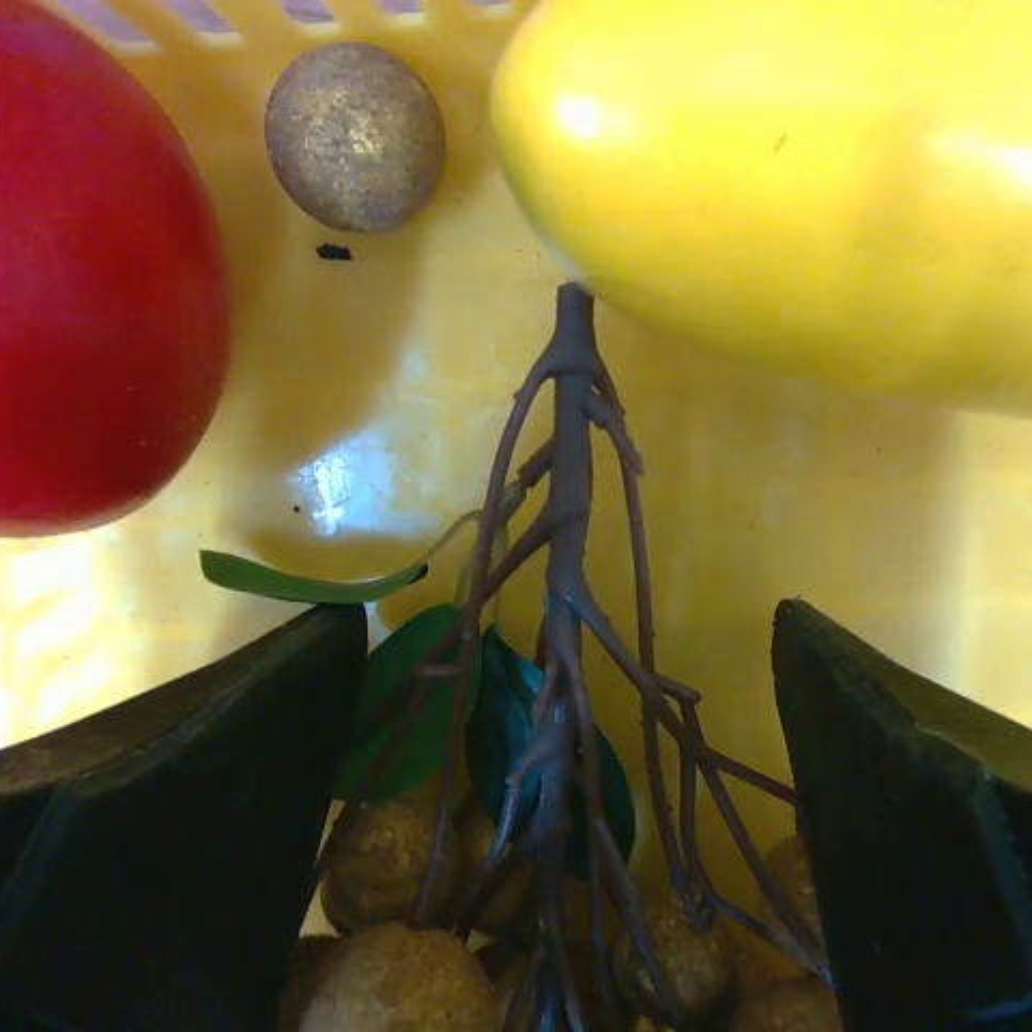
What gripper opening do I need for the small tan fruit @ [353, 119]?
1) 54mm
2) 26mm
2
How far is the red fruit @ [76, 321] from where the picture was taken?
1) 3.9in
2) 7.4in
1
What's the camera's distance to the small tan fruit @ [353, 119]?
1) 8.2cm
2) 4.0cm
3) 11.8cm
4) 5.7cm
3
